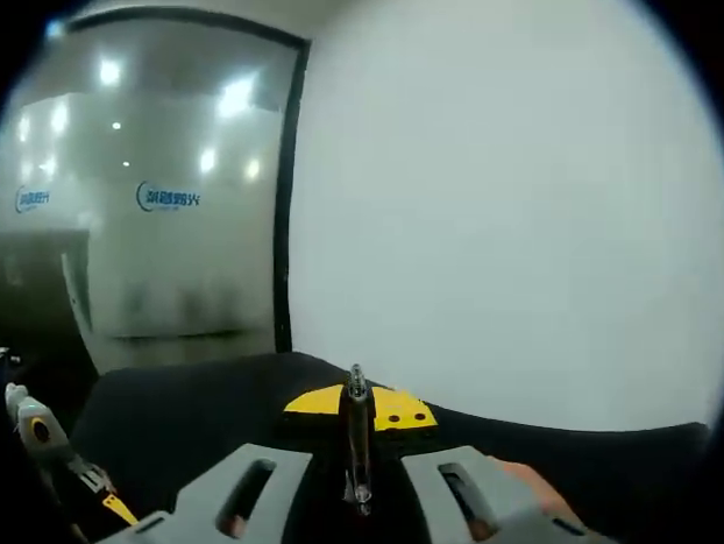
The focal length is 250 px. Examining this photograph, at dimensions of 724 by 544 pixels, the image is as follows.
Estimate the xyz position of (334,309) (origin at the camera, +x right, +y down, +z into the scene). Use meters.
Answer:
(-0.075, 0.102, 0.669)

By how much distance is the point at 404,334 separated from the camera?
49.9cm

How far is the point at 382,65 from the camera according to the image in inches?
20.69

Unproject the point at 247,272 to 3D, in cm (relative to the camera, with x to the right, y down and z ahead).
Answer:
(-40.0, -0.1, 79.6)

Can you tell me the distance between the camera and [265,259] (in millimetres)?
847

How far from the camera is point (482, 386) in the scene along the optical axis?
36.7 cm

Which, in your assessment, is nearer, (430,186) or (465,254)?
(465,254)

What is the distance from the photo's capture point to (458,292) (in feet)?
1.351

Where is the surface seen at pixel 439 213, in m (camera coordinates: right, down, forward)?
(0.144, -0.109, 0.436)

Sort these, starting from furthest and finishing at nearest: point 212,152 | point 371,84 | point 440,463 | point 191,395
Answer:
point 212,152 > point 371,84 > point 191,395 > point 440,463

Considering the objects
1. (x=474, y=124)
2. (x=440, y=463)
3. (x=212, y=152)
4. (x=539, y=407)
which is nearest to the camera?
(x=440, y=463)

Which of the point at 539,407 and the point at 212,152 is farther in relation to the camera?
the point at 212,152

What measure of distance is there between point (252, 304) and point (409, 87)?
82.5 cm

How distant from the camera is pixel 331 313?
68.0cm

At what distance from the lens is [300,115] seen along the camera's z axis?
0.861 m

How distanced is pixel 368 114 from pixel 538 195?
1.578 feet

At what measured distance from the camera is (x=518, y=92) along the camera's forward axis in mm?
288

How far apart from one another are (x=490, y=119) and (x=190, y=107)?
3.175 feet

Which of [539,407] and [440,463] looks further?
[539,407]

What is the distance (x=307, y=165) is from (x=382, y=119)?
0.350 m

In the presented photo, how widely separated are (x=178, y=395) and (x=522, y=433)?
2.204 feet

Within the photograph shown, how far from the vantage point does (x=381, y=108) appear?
536 millimetres

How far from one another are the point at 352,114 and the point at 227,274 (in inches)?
25.48
